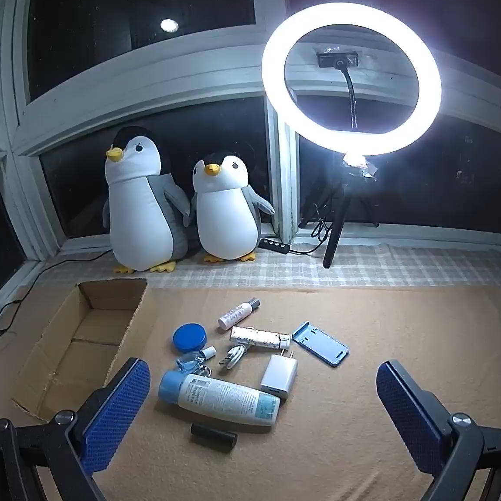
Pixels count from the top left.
Query: Suppose this picture is shown in a mirrored, selfie-style preview. Does the white charger appear on the left or right side of the blue cap at (169,386)?
Result: left
Query: If a push sent the white charger sliding away from the blue cap at (169,386), which direction would it head from the camera's viewpoint, right or left?
Result: right
